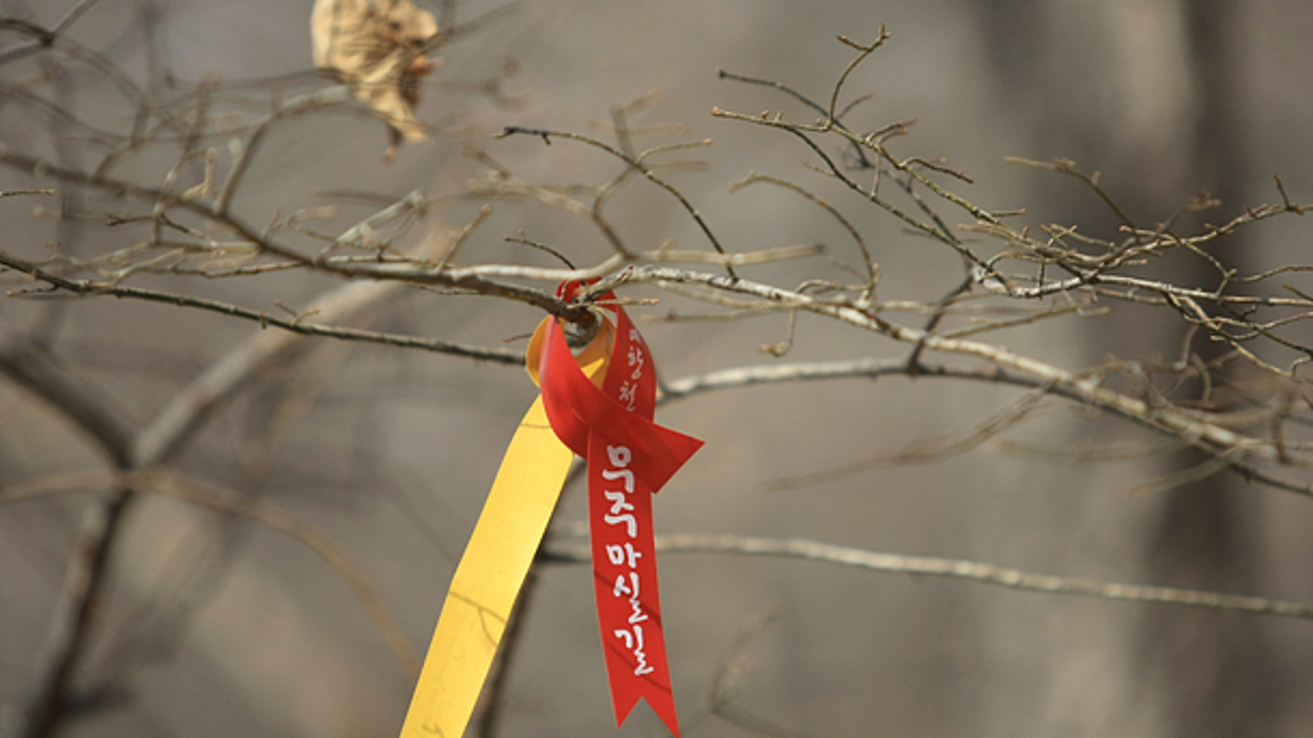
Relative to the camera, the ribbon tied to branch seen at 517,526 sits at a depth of 44.9 cm.
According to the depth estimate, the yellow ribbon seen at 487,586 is 44.3 cm from the camera.
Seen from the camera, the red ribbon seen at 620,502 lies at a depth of 45.2 cm.
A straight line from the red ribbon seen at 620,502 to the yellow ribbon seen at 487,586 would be 6.5 cm long.
